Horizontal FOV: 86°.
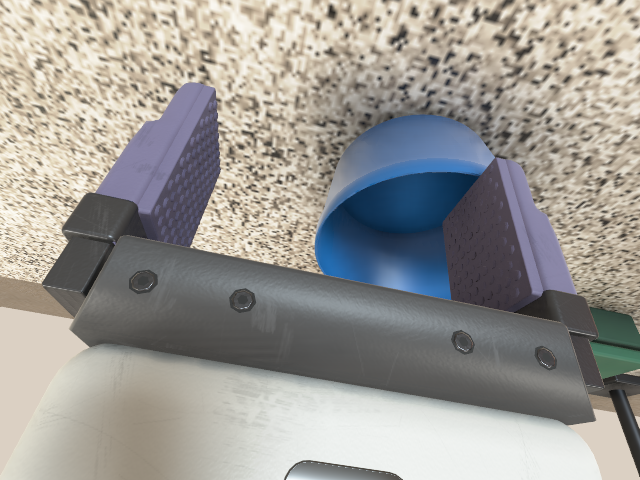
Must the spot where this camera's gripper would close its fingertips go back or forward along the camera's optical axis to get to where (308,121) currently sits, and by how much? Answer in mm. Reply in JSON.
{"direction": "forward", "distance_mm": 45}

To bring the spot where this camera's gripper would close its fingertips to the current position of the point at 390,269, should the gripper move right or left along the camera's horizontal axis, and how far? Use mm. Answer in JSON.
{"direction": "right", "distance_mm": 33}

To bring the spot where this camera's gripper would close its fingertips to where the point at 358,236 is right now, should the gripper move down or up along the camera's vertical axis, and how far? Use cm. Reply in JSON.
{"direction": "down", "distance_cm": 2.6}

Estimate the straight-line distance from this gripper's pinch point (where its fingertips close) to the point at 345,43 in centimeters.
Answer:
5.4

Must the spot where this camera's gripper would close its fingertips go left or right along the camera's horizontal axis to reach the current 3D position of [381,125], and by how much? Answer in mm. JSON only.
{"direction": "right", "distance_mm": 19}

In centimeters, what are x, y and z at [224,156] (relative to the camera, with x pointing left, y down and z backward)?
(5.5, -4.8, -19.8)

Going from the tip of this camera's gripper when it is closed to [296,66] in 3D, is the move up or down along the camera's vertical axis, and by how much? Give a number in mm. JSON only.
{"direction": "up", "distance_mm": 48}

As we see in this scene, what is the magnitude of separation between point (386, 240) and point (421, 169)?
3.91 inches

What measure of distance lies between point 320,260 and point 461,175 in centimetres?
8.9

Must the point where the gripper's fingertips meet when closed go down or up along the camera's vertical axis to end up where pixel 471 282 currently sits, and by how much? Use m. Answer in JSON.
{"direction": "down", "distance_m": 0.042}

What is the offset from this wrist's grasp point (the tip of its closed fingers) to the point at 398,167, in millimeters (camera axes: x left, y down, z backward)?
(-20, 1, -2)

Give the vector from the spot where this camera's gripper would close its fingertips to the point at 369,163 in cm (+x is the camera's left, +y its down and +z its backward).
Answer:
(-1.1, -0.4, -1.6)

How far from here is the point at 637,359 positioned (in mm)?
266

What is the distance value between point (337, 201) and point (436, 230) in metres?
0.101

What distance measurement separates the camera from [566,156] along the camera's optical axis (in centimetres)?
17.4

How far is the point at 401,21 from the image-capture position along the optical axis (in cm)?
13.3

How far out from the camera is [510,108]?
0.157 meters

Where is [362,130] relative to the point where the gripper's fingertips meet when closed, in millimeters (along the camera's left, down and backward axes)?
(-12, -27, -46)

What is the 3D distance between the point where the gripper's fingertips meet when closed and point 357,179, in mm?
13

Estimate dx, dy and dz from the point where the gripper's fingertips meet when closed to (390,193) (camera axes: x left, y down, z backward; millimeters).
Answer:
(-31, 1, -72)
